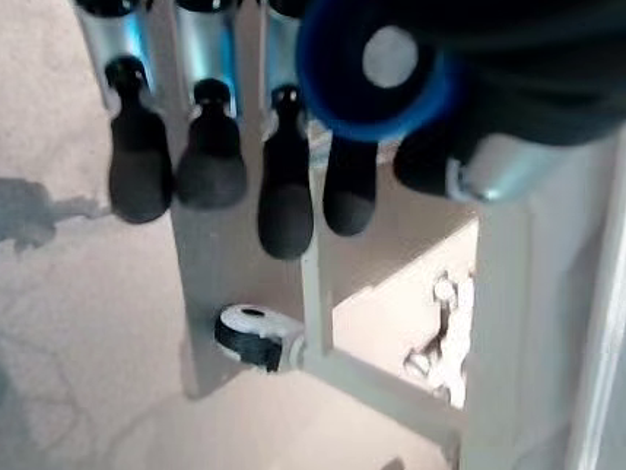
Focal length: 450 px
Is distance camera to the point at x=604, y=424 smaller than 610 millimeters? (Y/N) Y
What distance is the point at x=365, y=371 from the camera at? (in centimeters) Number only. 60.6
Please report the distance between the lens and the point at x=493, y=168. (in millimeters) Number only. 84
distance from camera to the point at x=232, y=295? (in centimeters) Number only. 71.6
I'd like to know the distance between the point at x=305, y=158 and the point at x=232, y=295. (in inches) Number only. 24.4
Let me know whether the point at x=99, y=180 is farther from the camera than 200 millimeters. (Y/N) Y
